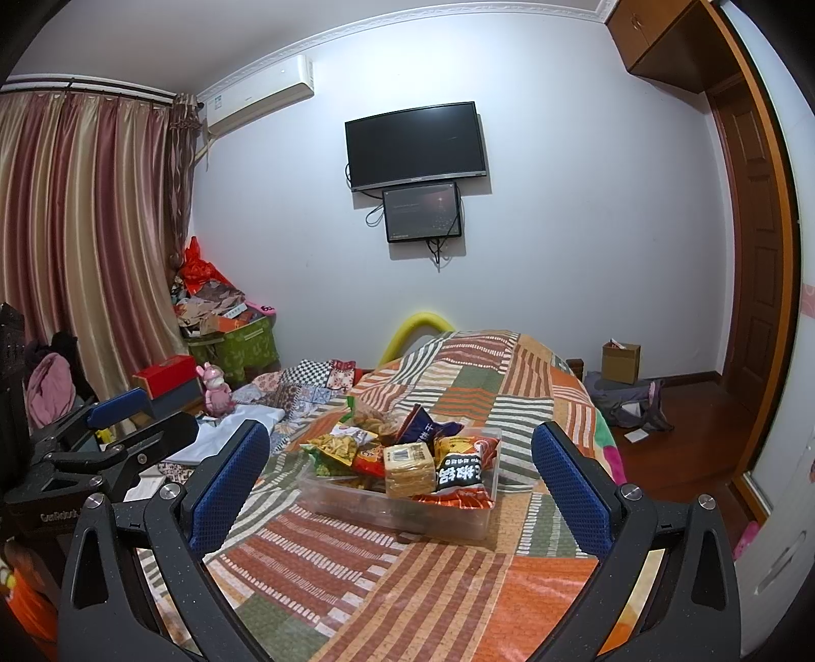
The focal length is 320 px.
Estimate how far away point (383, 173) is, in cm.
150.1
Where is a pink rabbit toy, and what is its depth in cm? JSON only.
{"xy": [216, 390], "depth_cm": 109.5}
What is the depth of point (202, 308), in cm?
175.7
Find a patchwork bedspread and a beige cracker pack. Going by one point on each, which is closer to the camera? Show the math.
Patchwork bedspread: pixel (356, 571), depth: about 28.1 cm
Beige cracker pack: pixel (409, 461), depth: about 32.6 cm
Compare the depths: 28.1 < 32.6
Answer: patchwork bedspread
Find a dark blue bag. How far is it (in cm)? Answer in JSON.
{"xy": [422, 428], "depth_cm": 39.8}
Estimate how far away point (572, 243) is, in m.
1.438
